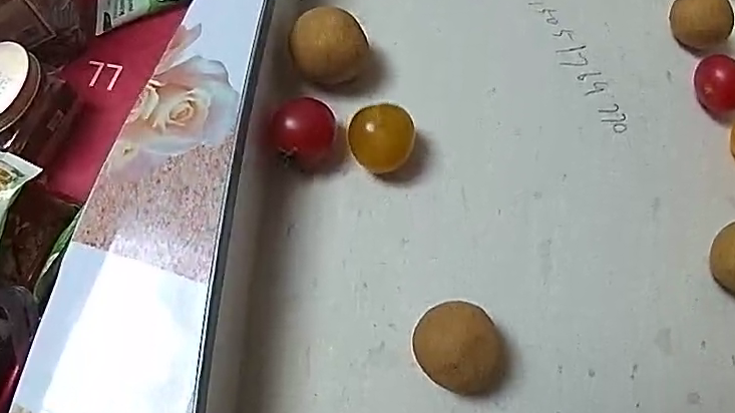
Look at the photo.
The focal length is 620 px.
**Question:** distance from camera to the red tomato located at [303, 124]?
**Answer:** The camera is separated from the red tomato located at [303, 124] by 19.0 centimeters.

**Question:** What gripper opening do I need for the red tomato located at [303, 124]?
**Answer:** The real width of the red tomato located at [303, 124] is roughly 2.2 centimeters.

